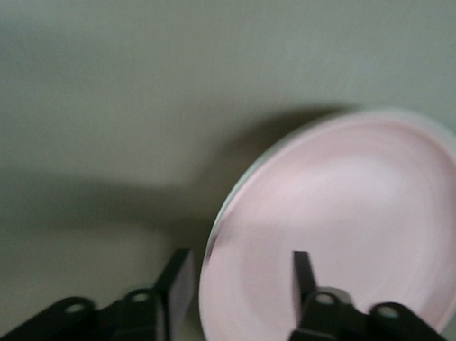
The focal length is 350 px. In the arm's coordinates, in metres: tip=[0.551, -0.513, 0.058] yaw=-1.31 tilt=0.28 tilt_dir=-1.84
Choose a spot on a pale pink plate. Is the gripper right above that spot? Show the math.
Pale pink plate: pixel (373, 191)
Spot straight below the gripper: (230, 249)
Gap right in the picture ≈ 0.089 m
Gap up in the picture ≈ 0.024 m
Picture right, in the arm's axes = (cos(yaw), sin(yaw)) = (cos(-1.31), sin(-1.31)) = (0.258, -0.966)
Picture up, in the arm's axes = (-sin(yaw), cos(yaw)) = (0.966, 0.258)
Move = gap right × picture right + gap up × picture up = 0.089 × (0.258, -0.966) + 0.024 × (0.966, 0.258) = (0.046, -0.080) m
Goal = tip + move = (0.551, -0.513) + (0.046, -0.080) = (0.597, -0.593) m
Length of the move = √(0.046² + (-0.080)²) = 0.092 m
Lined up (within 0.02 m)? 0.092 ≥ 0.02, so no
